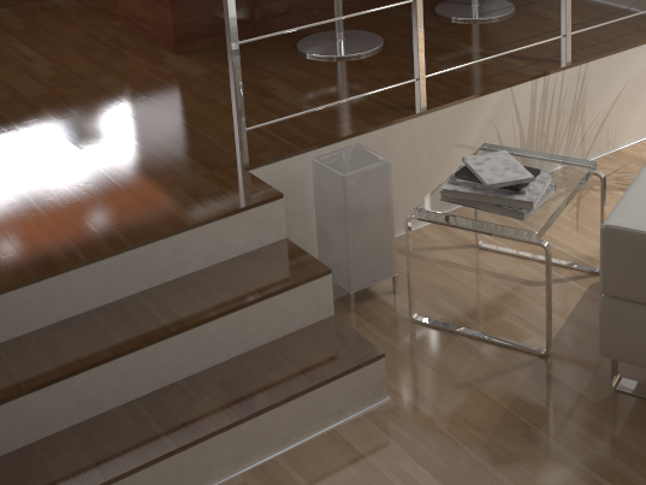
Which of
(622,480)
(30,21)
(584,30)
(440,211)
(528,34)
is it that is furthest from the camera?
(30,21)

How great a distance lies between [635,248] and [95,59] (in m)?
2.76

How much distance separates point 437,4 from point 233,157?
1.97 m

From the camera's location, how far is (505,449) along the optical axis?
2937 millimetres

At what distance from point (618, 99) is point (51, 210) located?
243 centimetres

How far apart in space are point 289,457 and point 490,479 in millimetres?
522

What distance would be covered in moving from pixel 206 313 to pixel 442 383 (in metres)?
0.72

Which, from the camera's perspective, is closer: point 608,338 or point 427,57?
point 608,338

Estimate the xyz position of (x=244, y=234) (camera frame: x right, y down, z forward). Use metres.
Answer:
(-0.24, -0.03, 3.29)

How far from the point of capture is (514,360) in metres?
3.27

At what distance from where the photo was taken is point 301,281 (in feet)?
10.3

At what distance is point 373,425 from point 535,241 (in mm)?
683

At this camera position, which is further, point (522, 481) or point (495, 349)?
point (495, 349)

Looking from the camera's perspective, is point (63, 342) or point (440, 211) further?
point (440, 211)

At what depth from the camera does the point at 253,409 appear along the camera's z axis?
9.51 ft

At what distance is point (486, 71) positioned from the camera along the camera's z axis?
4196 millimetres

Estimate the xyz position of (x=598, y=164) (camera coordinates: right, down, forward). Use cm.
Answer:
(115, -32, 443)

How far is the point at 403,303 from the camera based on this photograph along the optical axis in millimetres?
3585

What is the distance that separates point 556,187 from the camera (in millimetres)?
3319

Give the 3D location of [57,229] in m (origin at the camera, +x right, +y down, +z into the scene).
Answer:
(-0.79, -0.04, 3.20)

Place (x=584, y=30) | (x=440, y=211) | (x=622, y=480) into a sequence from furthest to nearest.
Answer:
(x=584, y=30) > (x=440, y=211) > (x=622, y=480)

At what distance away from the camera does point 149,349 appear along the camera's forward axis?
2938mm

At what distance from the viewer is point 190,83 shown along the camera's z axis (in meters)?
4.29
